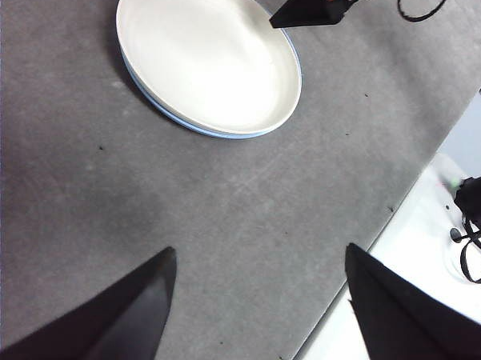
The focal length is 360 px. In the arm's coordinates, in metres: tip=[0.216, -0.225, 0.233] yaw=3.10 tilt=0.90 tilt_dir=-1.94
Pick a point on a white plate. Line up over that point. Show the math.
White plate: at (202, 47)
Going straight down, the gripper lands at: (168, 317)
Gap right in the picture ≈ 0.002 m
Gap up in the picture ≈ 0.275 m
Picture right, in the arm's axes = (cos(yaw), sin(yaw)) = (cos(3.10), sin(3.10)) = (-0.999, 0.042)
Picture up, in the arm's axes = (-sin(yaw), cos(yaw)) = (-0.042, -0.999)
Move = gap right × picture right + gap up × picture up = 0.002 × (-0.999, 0.042) + 0.275 × (-0.042, -0.999) = (-0.014, -0.275) m
New position = tip + move = (0.216, -0.225) + (-0.014, -0.275) = (0.202, -0.500) m
Distance to move = √((-0.014)² + (-0.275)²) = 0.275 m
Lined up before moving (within 0.02 m)? 0.275 ≥ 0.02, so no
